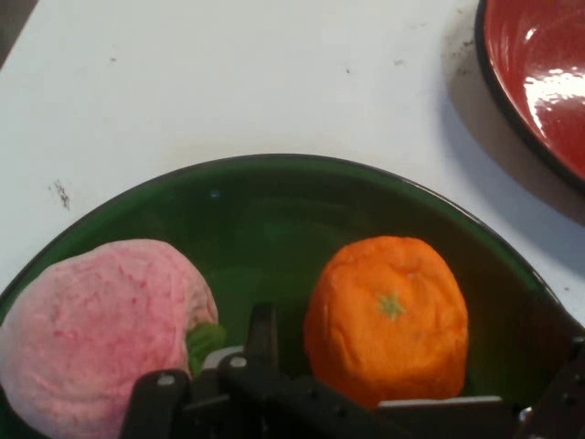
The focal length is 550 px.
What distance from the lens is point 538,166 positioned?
0.276m

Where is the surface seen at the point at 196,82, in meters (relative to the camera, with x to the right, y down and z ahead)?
(-0.053, -0.075, 0.305)

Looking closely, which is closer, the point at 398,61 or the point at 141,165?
the point at 141,165

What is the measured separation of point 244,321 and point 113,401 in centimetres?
7.3

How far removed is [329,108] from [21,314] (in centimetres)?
18.3

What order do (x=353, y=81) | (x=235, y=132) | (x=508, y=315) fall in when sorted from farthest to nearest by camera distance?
(x=353, y=81), (x=235, y=132), (x=508, y=315)

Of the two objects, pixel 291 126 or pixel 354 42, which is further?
pixel 354 42

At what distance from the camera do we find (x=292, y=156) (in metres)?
0.239

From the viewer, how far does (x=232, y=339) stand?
223mm

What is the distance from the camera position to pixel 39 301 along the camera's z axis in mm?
174

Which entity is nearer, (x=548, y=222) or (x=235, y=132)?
(x=548, y=222)

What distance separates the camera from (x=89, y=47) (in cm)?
31.8

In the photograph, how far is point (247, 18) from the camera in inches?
13.18

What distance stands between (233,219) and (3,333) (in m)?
0.098

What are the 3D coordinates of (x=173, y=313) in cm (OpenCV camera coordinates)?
(-3.7, 2.9, 17.2)

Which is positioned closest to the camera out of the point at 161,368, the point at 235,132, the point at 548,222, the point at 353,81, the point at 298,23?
the point at 161,368

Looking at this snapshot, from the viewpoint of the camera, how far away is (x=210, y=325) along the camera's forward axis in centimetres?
20.2

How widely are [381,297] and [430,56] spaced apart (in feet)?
0.614

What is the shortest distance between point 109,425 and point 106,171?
0.457 ft

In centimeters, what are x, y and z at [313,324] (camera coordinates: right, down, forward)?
(0.7, 3.8, 19.8)

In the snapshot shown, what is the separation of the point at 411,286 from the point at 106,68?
0.217m

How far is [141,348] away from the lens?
165mm

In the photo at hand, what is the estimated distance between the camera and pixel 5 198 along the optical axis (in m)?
0.261
